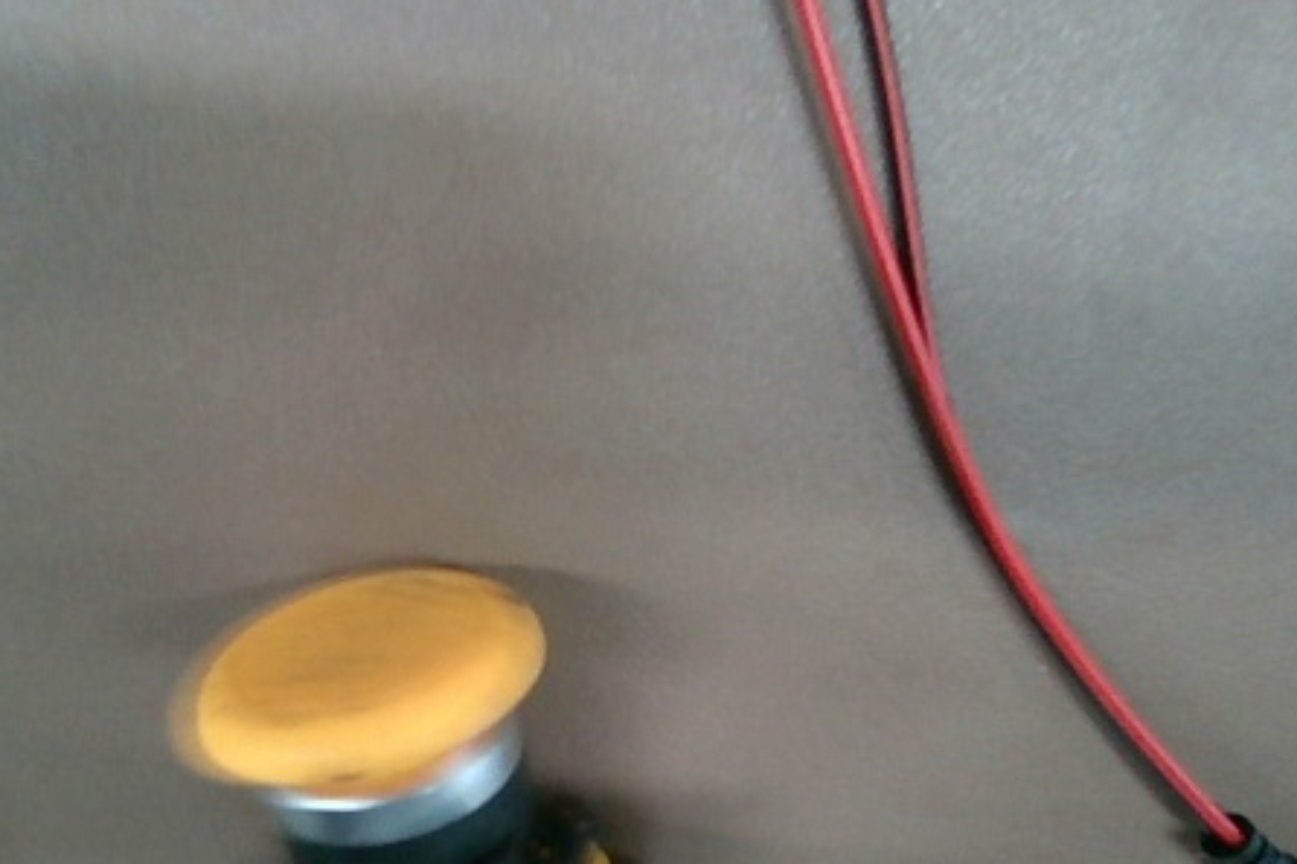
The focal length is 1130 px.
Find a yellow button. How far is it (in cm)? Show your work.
Pixel: (341, 693)
Opposite edges: (190, 682), (533, 682)
Span in pixels = 533 − 190 = 343 px
Actual span ≈ 4.0 cm
Depth = focal length × actual span ÷ span in pixels = 1130 × 4.0 ÷ 343 = 13.2 cm
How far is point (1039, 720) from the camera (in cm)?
15.1
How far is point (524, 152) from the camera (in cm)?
12.7
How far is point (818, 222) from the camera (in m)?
0.130
